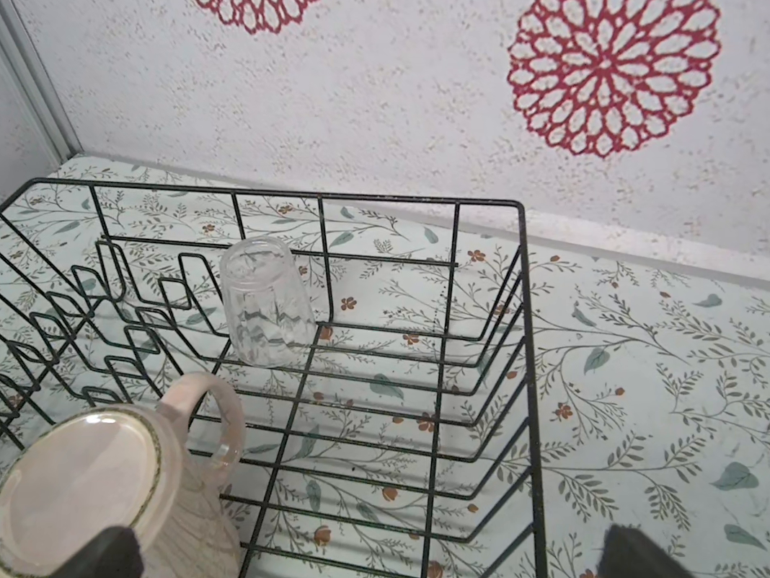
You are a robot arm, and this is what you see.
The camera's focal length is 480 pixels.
1. Would shifting the gripper to the left, as the camera sees it, shrink its sideways misalignment with the mug seen at <112, 470>?
yes
2. Taking max over x of the image's centre point and the mug seen at <112, 470>, which would be picked, the object or the centre?
the centre
